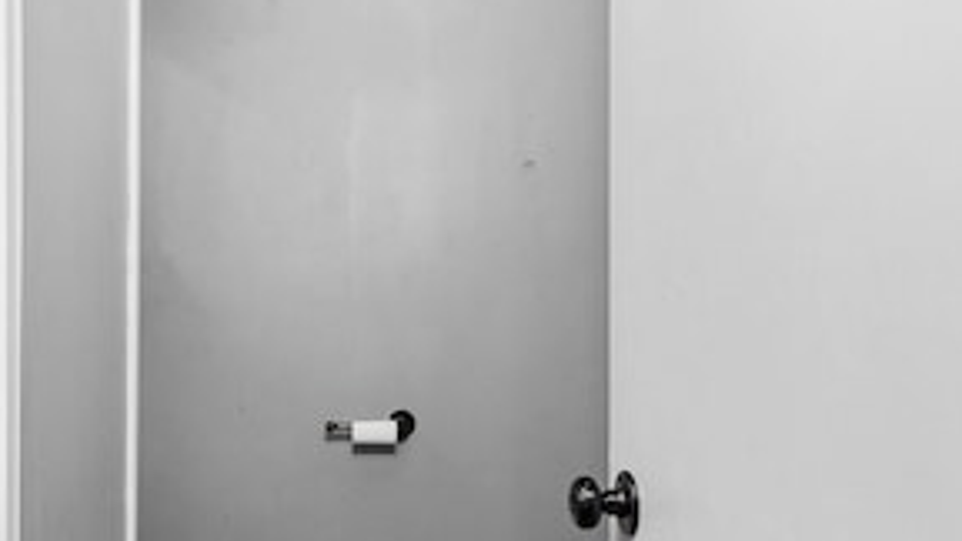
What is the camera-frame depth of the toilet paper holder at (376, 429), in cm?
274.6
